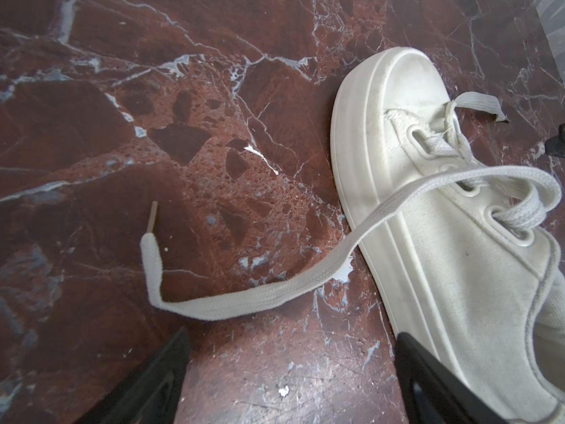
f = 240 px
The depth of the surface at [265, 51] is 17.4 cm.
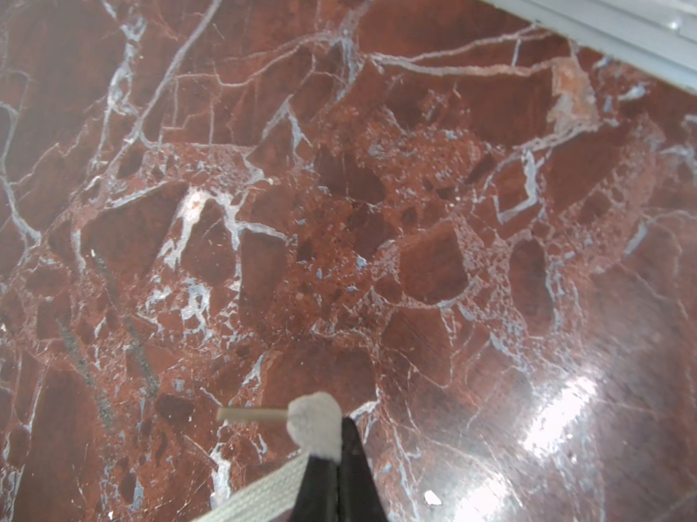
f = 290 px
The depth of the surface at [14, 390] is 20.6 cm.
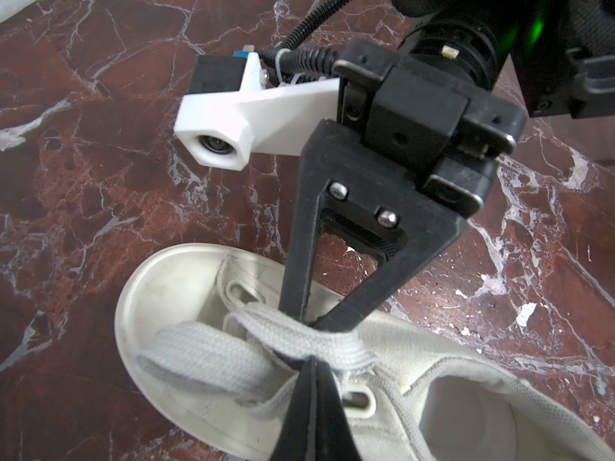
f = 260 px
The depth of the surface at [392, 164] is 9.8 cm.
